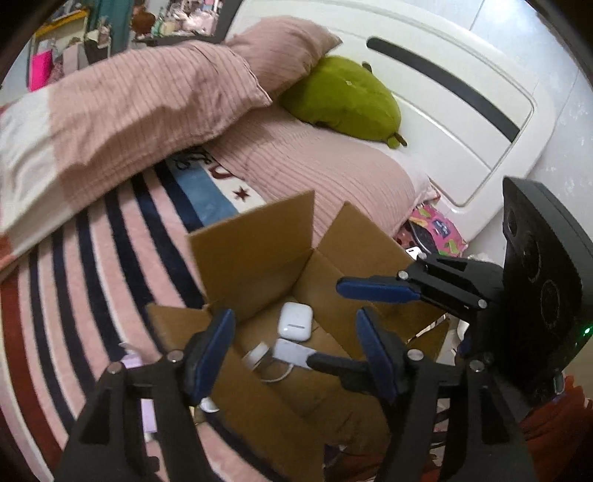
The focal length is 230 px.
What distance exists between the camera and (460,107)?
15.67 inches

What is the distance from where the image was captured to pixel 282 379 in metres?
0.250

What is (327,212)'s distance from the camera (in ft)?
1.209

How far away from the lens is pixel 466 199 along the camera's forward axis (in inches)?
19.38

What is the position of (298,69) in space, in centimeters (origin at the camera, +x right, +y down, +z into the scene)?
(0.6, -42.0, 40.3)

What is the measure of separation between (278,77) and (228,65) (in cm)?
12.5

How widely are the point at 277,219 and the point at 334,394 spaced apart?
23.3 centimetres

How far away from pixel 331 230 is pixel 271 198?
0.215 m

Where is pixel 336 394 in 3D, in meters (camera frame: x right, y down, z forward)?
(0.053, 0.186, 0.249)

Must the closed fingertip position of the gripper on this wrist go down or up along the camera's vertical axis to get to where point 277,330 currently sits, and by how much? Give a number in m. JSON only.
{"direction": "down", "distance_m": 0.070}

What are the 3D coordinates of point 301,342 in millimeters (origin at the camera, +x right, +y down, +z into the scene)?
(9, 123, 288)

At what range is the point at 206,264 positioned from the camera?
0.160 m

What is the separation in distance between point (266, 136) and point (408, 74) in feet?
1.558

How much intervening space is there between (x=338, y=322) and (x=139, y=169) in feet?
1.386

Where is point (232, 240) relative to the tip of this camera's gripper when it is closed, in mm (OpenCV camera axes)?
(-48, -43, 39)

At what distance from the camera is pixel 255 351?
0.786 ft

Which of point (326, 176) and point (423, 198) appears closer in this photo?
point (326, 176)

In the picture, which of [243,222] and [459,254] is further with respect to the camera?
[459,254]

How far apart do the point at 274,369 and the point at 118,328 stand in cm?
21.5

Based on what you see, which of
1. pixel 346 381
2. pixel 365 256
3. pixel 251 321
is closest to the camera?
pixel 346 381

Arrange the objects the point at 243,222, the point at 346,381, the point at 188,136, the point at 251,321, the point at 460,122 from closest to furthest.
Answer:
the point at 346,381
the point at 243,222
the point at 251,321
the point at 188,136
the point at 460,122

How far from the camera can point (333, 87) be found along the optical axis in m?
0.448

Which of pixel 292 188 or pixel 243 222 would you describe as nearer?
pixel 243 222

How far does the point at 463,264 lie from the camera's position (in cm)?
14.6

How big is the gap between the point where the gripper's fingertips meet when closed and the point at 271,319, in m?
0.177

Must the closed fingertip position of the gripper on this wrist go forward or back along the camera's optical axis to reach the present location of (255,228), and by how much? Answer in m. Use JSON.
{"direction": "forward", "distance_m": 0.051}

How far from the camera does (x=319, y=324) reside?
0.310 metres
